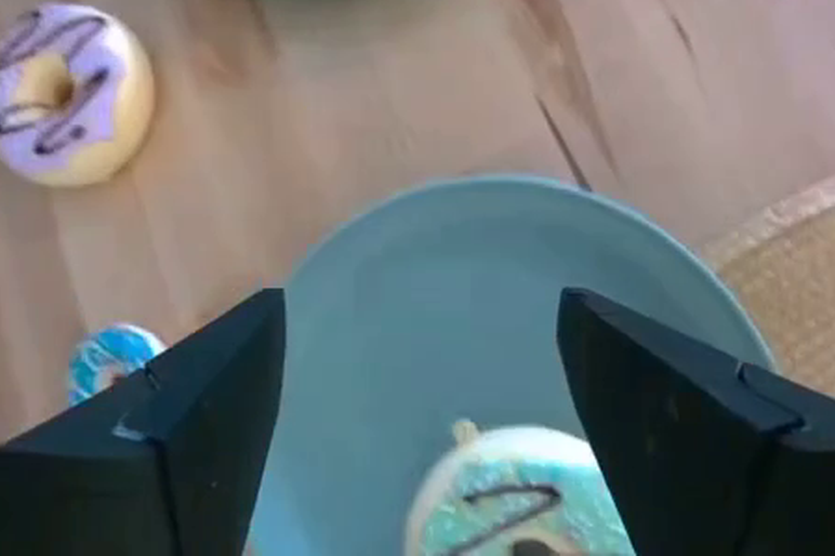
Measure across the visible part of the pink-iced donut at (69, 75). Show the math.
Real span: about 8.0 cm
Opposite edges: (66, 4), (66, 185)
Span in pixels = 185 - 4 = 181 px
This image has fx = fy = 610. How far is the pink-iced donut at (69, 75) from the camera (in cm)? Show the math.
Depth = focal length * real span / span in pixels = 610 * 8.0 / 181 = 27.0 cm
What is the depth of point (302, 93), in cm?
25.8
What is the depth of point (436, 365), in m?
0.223
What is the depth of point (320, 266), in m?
0.229
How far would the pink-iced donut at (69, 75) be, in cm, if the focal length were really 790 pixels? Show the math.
Depth = focal length * real span / span in pixels = 790 * 8.0 / 181 = 34.9 cm
